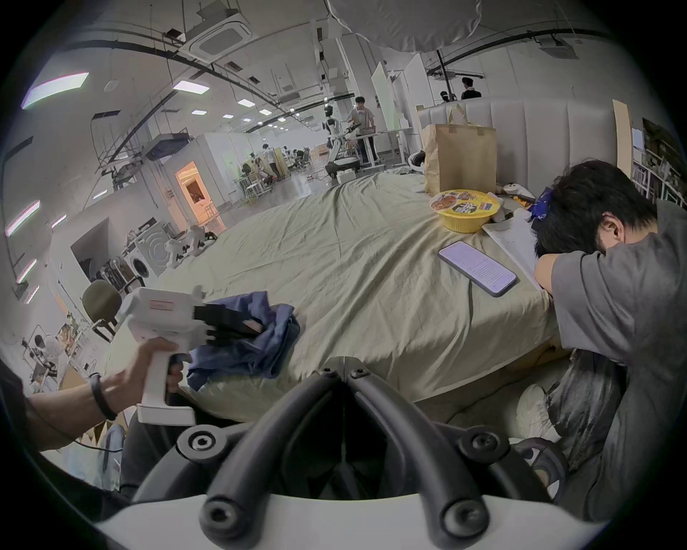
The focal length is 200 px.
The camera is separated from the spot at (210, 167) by 539.2 cm.
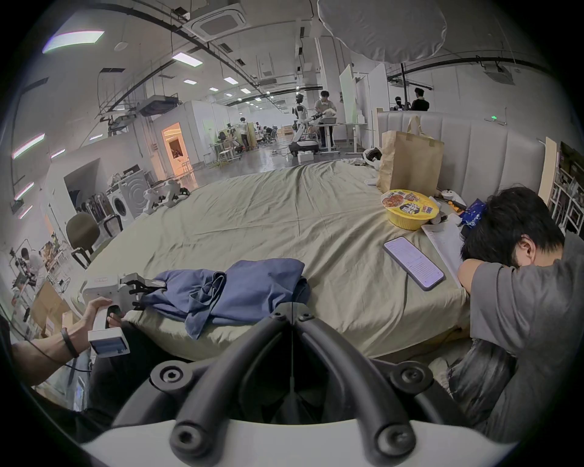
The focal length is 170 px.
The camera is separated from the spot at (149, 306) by 31.3 cm.
